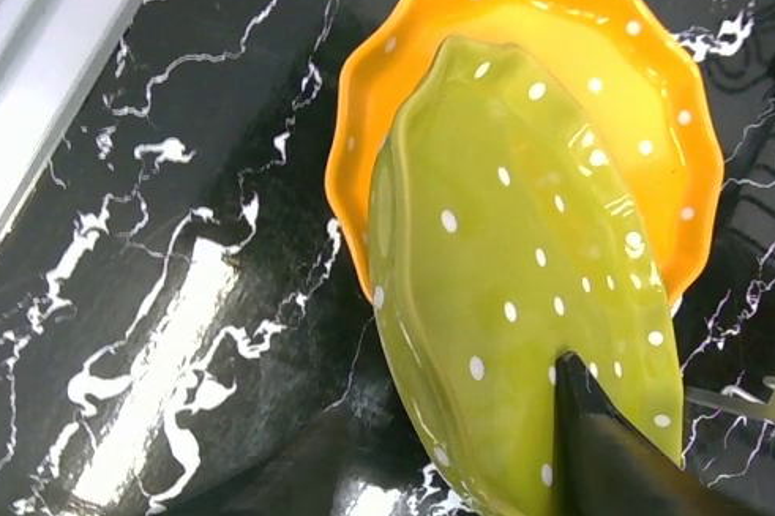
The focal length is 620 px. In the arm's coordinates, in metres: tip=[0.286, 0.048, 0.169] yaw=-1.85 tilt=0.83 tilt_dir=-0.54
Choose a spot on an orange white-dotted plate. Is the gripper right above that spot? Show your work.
Orange white-dotted plate: pixel (583, 22)
Going straight down, the gripper lands at: (383, 363)
Gap right in the picture ~ 0.094 m
Gap up in the picture ~ 0.165 m
Picture right, in the arm's axes = (cos(yaw), sin(yaw)) = (cos(-1.85), sin(-1.85)) = (-0.276, -0.961)
Picture up, in the arm's axes = (-sin(yaw), cos(yaw)) = (0.961, -0.276)
Move = gap right * picture right + gap up * picture up = 0.094 * (-0.276, -0.961) + 0.165 * (0.961, -0.276) = (0.133, -0.136) m
Goal = tip + move = (0.286, 0.048) + (0.133, -0.136) = (0.419, -0.088) m
Distance to move = sqrt(0.133**2 + (-0.136)**2) = 0.190 m
Lined up (within 0.02 m)? 0.190 >= 0.02, so no
